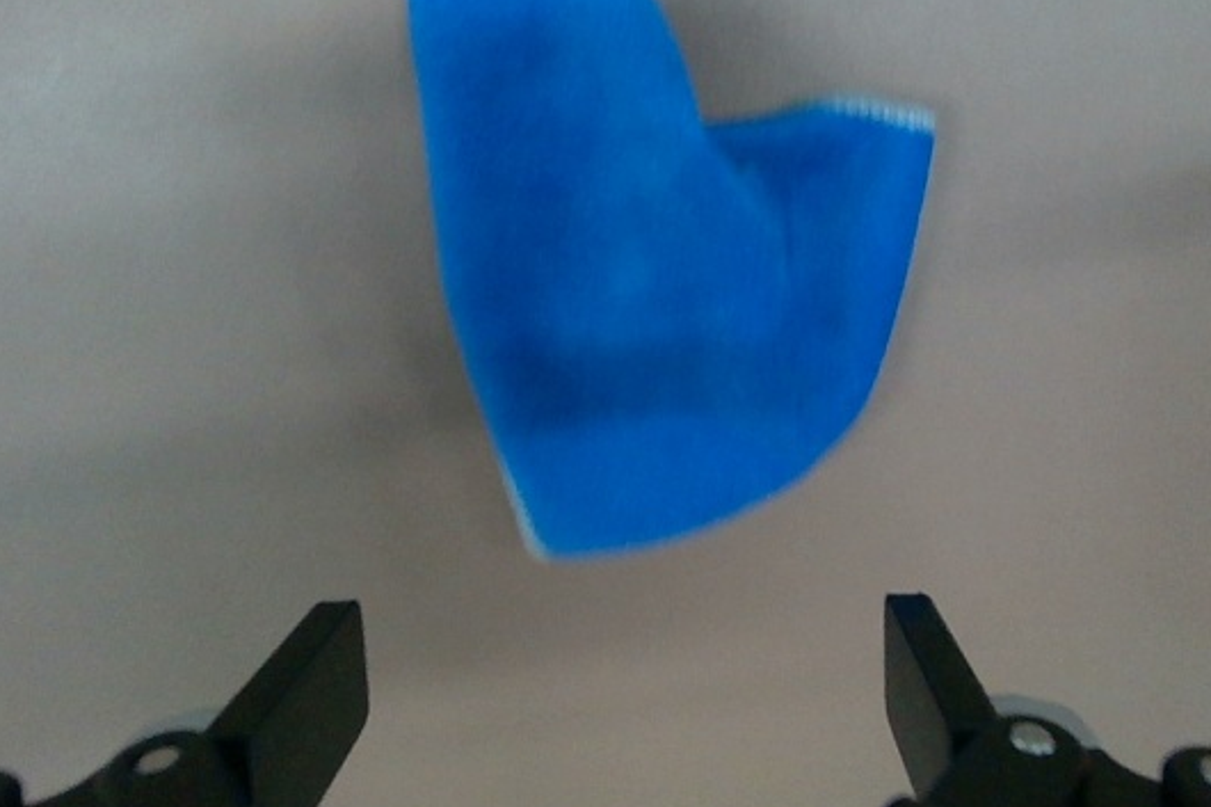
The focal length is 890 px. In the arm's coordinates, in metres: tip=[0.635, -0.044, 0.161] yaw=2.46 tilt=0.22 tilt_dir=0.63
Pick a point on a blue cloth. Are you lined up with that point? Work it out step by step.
Blue cloth: at (672, 284)
Where the gripper would land: (671, 336)
Gap right in the image ≈ 0.002 m
Gap up in the image ≈ 0.018 m
Image right, in the arm's axes = (cos(yaw), sin(yaw)) = (cos(2.46), sin(2.46)) = (-0.777, 0.630)
Image up, in the arm's axes = (-sin(yaw), cos(yaw)) = (-0.630, -0.777)
Move = gap right × image right + gap up × image up = 0.002 × (-0.777, 0.630) + 0.018 × (-0.630, -0.777) = (-0.013, -0.013) m
New position = tip + move = (0.635, -0.044) + (-0.013, -0.013) = (0.622, -0.057) m
Length of the move = √((-0.013)² + (-0.013)²) = 0.018 m
Lined up (within 0.02 m)? 0.018 < 0.02, so yes
